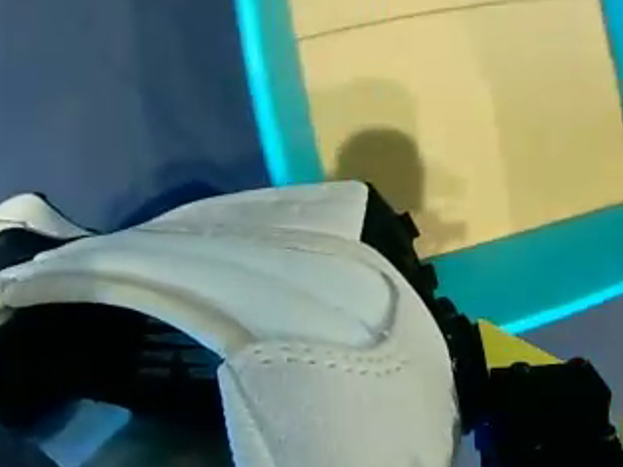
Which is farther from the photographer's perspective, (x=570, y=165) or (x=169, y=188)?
(x=169, y=188)

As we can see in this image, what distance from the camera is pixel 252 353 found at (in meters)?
0.07

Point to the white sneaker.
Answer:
(275, 335)

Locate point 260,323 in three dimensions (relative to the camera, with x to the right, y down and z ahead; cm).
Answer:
(-1.0, 1.7, 7.9)

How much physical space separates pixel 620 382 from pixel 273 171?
484 millimetres

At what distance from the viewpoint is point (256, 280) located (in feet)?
0.28

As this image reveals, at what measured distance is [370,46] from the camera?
0.31m

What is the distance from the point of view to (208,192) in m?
0.37

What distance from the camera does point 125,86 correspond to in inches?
13.89

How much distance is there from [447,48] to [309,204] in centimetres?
25.6

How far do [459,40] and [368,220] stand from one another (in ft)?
0.85

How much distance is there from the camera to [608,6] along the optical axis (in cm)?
25.9

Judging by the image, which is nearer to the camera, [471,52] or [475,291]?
[475,291]

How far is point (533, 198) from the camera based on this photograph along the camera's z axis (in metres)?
0.33

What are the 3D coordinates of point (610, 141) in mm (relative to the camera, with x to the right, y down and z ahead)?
(271, -80, 305)

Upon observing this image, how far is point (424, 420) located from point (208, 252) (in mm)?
57

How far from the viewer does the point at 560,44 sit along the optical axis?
28.7cm
